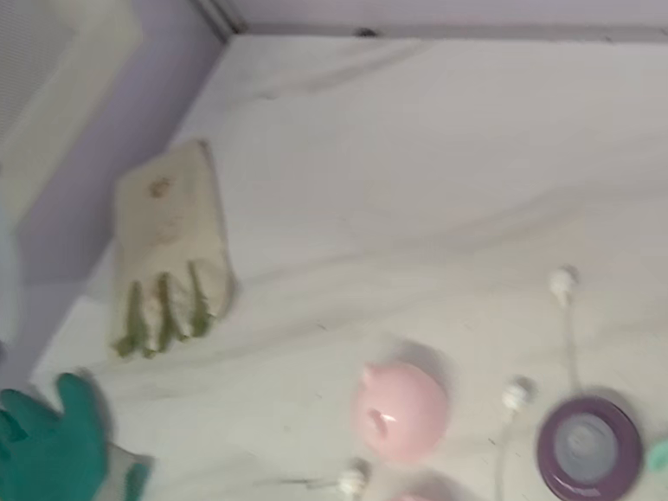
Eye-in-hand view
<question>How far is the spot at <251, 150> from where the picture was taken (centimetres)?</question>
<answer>69.1 cm</answer>
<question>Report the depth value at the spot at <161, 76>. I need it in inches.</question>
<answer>31.6 in</answer>
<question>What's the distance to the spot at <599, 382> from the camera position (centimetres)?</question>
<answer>38.0 cm</answer>
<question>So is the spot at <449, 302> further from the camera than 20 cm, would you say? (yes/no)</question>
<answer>yes</answer>
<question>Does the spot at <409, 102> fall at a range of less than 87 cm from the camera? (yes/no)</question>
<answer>yes</answer>
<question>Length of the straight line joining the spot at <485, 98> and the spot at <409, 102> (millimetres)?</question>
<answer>83 mm</answer>
